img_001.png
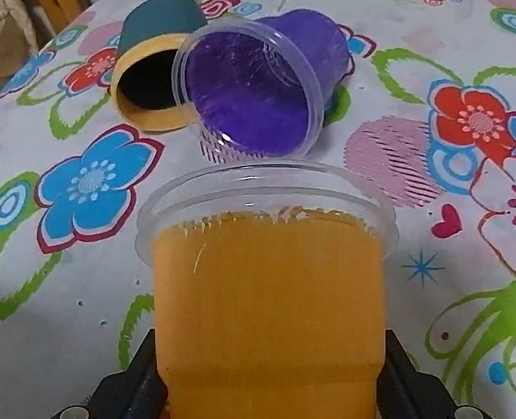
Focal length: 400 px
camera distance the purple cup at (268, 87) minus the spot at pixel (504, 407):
11.8 centimeters
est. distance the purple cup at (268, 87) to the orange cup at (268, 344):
18.3 centimeters
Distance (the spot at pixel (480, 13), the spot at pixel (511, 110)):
14.6 centimeters
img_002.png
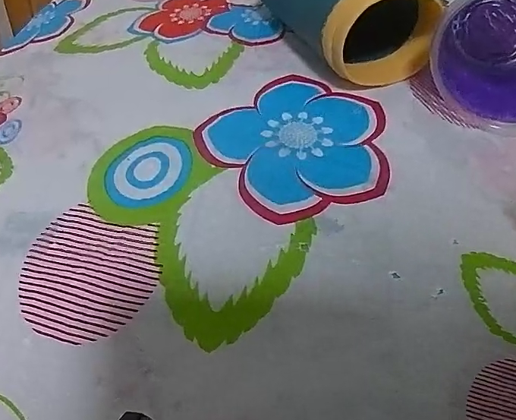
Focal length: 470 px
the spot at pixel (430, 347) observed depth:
14.0 centimeters
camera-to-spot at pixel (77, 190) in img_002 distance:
19.1 centimeters
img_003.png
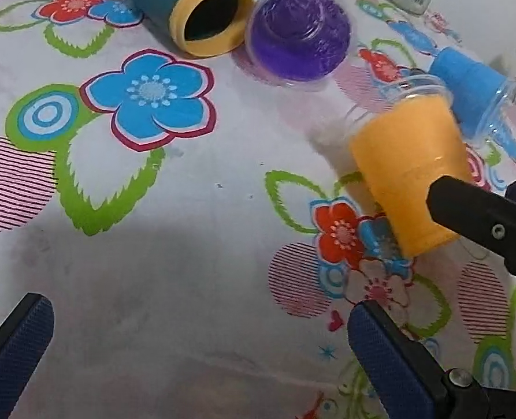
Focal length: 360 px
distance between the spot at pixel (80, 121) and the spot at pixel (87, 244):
7.9 centimeters
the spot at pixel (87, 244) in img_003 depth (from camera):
14.5 centimeters
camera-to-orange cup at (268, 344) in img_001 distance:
7.9 centimeters
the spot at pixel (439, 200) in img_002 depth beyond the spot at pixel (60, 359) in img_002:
4.0 centimeters
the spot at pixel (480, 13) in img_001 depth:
28.4 centimeters
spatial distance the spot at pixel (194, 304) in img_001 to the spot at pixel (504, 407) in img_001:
12.1 centimeters
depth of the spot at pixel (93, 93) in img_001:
28.8 centimeters
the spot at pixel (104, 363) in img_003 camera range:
12.1 centimeters
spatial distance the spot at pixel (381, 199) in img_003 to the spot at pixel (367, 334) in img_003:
9.6 centimeters
